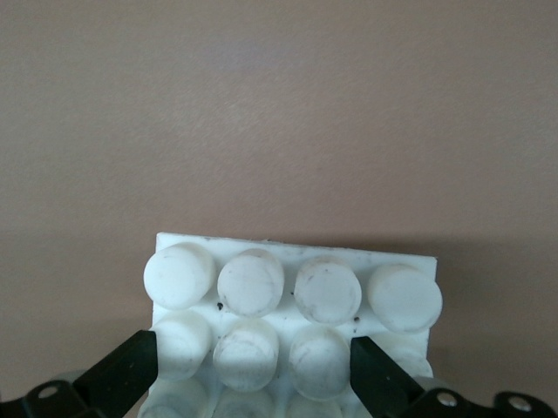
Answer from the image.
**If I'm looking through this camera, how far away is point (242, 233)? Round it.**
Looking through the camera, point (242, 233) is about 0.16 m away.

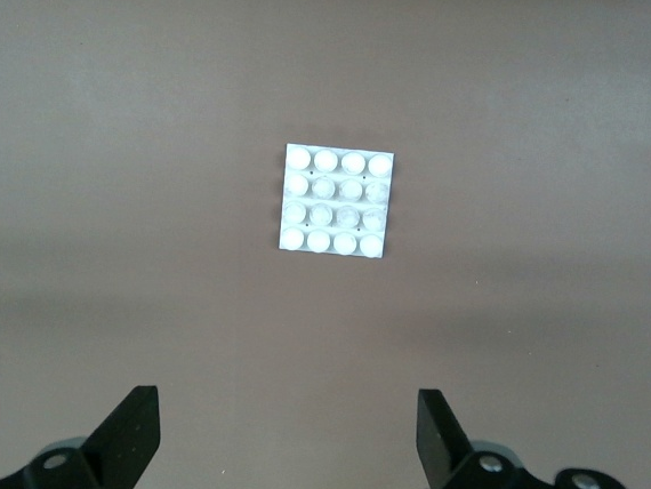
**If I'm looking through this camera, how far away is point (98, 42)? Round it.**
Looking through the camera, point (98, 42) is about 0.50 m away.

